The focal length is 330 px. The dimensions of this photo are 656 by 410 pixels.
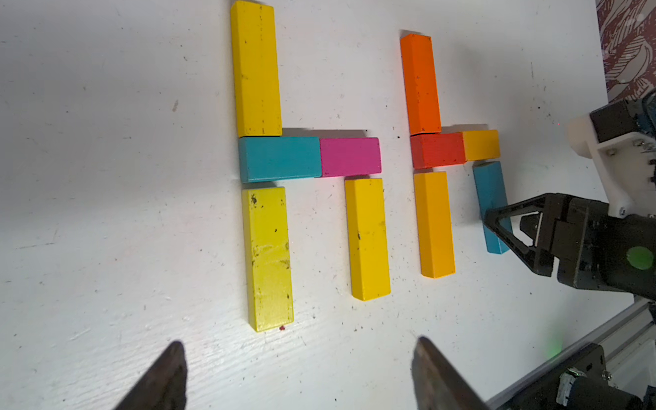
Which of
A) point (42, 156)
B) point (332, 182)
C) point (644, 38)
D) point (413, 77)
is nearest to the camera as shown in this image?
point (42, 156)

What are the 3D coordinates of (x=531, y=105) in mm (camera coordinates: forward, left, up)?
(439, -258, 121)

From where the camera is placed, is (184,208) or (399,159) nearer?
(184,208)

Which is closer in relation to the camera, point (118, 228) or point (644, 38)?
point (118, 228)

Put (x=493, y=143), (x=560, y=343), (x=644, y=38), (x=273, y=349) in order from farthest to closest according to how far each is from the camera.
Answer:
(x=644, y=38), (x=560, y=343), (x=493, y=143), (x=273, y=349)

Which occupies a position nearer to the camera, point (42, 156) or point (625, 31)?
point (42, 156)

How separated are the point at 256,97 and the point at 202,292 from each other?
4.98 inches

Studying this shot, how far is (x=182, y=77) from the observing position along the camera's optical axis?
8.07 inches

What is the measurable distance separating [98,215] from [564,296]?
1.738 feet

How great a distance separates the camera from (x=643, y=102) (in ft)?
0.900

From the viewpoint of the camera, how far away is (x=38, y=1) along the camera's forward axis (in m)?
0.161

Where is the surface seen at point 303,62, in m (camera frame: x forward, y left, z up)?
(0.255, 0.020, 0.107)

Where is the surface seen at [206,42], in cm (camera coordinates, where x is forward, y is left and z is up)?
(21.3, 8.4, 10.5)

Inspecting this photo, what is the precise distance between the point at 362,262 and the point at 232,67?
6.67 inches

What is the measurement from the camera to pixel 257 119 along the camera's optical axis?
221 millimetres

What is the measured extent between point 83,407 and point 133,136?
14.3cm

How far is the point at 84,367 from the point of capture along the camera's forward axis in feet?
0.596

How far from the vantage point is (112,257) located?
187 mm

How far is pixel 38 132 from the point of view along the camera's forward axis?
0.540ft

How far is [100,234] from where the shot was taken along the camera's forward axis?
183 millimetres

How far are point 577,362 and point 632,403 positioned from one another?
0.211ft

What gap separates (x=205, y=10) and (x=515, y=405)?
46.2 cm

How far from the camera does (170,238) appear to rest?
0.670 ft
